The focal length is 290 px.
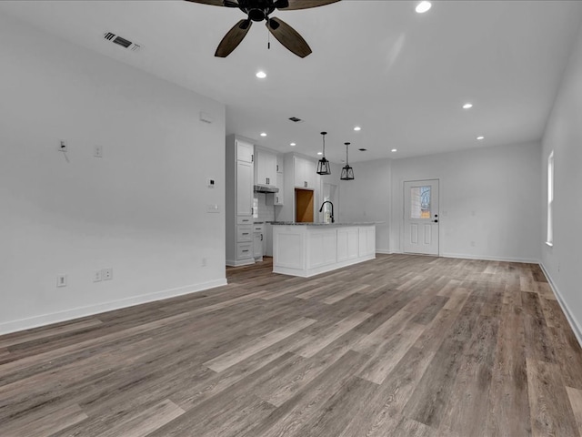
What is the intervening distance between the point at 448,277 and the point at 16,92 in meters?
6.27

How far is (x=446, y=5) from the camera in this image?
243 cm

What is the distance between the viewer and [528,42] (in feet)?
9.68

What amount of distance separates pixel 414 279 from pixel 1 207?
17.5 feet

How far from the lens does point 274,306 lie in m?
3.42

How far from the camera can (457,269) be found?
596 cm

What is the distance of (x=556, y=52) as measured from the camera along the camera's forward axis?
3.12 m

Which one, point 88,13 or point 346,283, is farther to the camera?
point 346,283

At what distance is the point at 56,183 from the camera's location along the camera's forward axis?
9.63 ft

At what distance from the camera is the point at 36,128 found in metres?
2.83

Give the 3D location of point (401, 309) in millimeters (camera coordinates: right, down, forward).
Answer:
(1253, 1037, 3299)

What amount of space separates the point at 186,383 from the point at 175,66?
3358 millimetres

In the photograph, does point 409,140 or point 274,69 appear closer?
point 274,69

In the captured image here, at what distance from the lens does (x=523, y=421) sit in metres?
1.49

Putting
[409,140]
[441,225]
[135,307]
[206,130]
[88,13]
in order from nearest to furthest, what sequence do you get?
[88,13] → [135,307] → [206,130] → [409,140] → [441,225]

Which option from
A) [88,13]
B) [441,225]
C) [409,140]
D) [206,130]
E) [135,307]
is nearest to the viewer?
[88,13]

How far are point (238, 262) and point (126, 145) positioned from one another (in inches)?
142

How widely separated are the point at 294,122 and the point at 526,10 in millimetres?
3570

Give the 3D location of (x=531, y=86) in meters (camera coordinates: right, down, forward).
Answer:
(3.25, -1.77, 3.93)

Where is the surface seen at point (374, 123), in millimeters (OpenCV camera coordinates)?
(1569, -1792, 5484)

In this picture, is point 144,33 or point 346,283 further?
point 346,283

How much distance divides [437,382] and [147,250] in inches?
130

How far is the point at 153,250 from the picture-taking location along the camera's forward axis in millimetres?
3678
